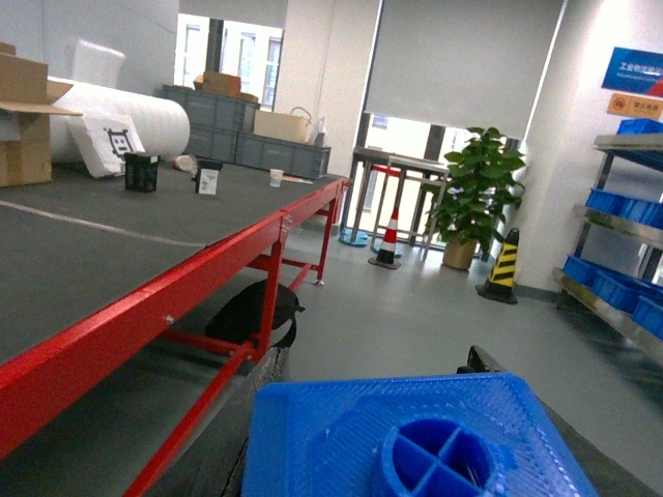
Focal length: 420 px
(1) is pixel (x=52, y=410) behind pixel (x=48, y=155) depth-wise
True or false?
Solution: false
(2) Please tell me the depth of pixel (x=480, y=392) as seen from the camera. Use millimeters.
Solution: 68 mm
(3) Which is farther from the spot the photo was taken from, pixel (x=319, y=442) or pixel (x=21, y=119)?
Solution: pixel (x=21, y=119)
